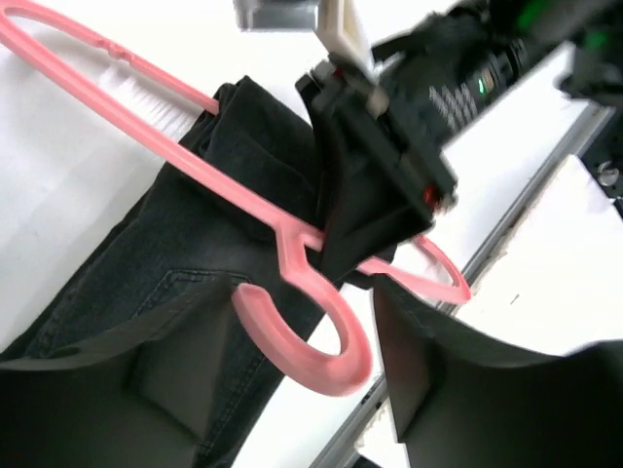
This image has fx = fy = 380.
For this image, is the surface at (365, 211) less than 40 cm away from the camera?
yes

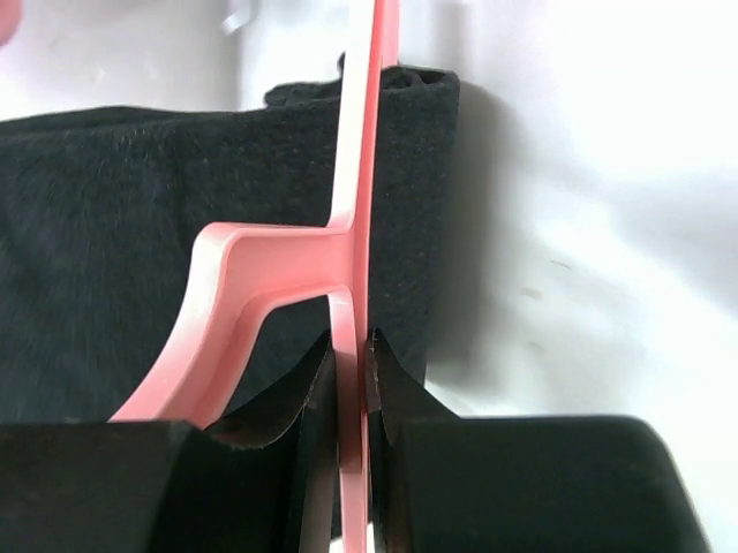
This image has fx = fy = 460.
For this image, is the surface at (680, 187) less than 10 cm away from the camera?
no

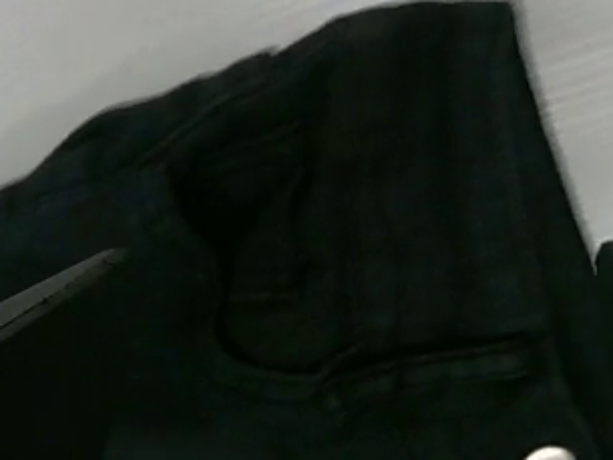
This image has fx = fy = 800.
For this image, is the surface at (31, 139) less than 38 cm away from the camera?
yes

